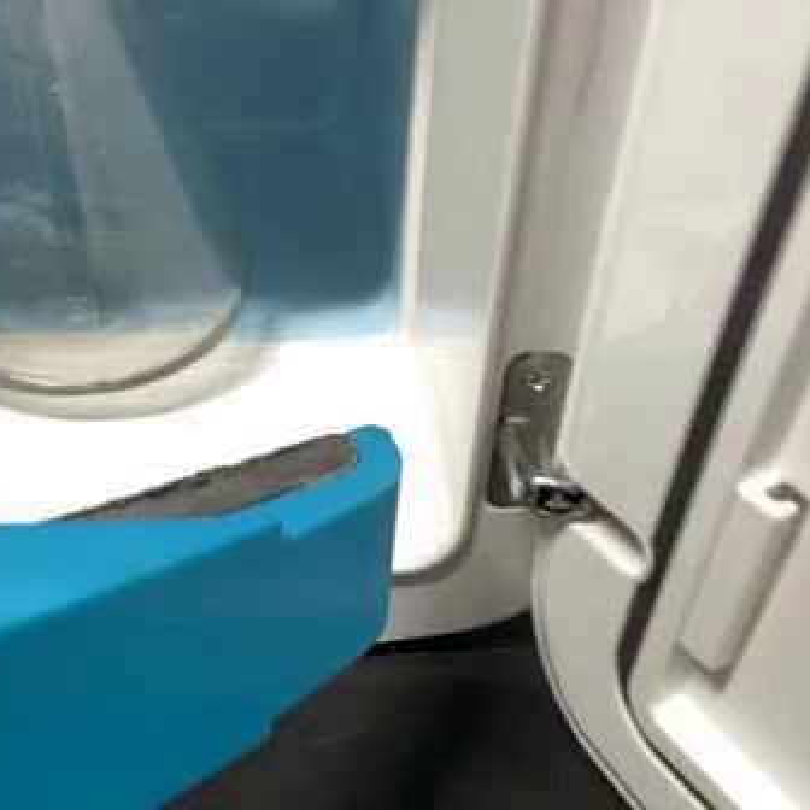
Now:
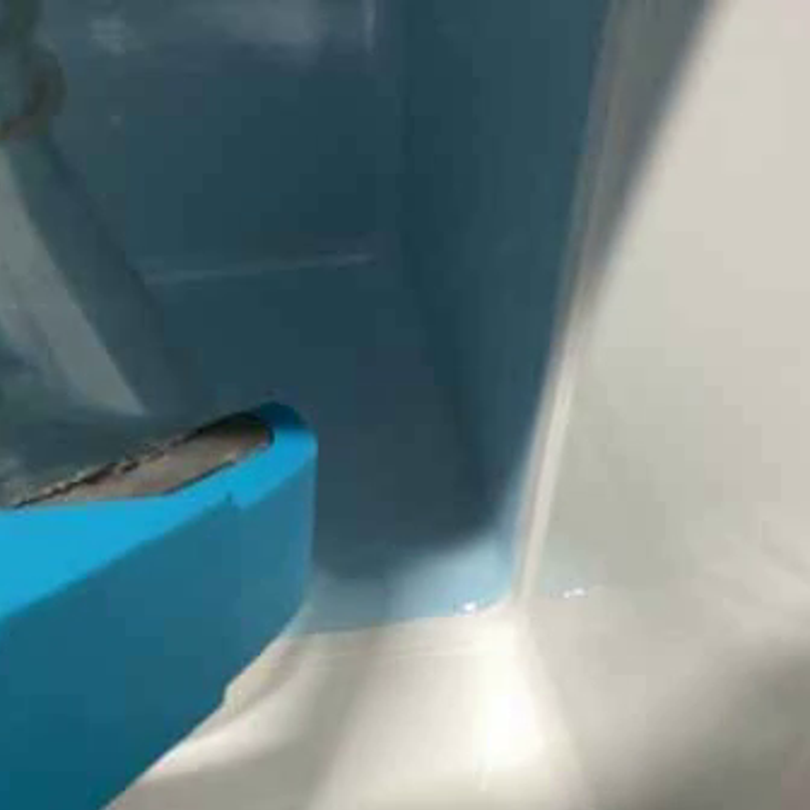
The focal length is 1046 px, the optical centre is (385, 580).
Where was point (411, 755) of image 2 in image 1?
[300, 419]
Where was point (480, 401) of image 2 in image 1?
[391, 177]
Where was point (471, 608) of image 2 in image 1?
[369, 339]
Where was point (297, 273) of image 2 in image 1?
[269, 132]
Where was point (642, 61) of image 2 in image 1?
out of view
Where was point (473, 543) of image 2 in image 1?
[379, 299]
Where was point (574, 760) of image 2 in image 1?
[428, 417]
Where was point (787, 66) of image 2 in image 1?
out of view
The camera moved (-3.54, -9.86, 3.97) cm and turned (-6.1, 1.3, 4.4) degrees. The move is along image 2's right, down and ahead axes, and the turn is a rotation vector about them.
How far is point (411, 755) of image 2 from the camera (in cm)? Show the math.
Same point in image 1: (300, 419)
Lens distortion: small
With the camera's turn undone = (300, 419) rotated by (6.1, -1.3, -4.4) degrees = (257, 310)
Shift in y = 310 - 755 = -445 px
Pixels from centre = 310 - 580 = -270 px
Depth = (focal length * move down - pixels from centre * move ahead) / shift = (1046 * (-9.86) - (-270) * 3.97) / (-445) = (-10313.56 - (-1071.9)) / (-445) = -9241.66 / (-445) = 20.8 cm
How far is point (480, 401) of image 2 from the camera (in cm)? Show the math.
Same point in image 1: (391, 177)
Lens distortion: small
With the camera's turn undone = (391, 177) rotated by (6.1, -1.3, -4.4) degrees = (330, 45)
Shift in y = 45 - 401 = -356 px
Pixels from centre = 45 - 580 = -535 px
Depth = (focal length * move down - pixels from centre * move ahead) / shift = (1046 * (-9.86) - (-535) * 3.97) / (-356) = (-10313.56 - (-2123.95)) / (-356) = -8189.61 / (-356) = 23.0 cm
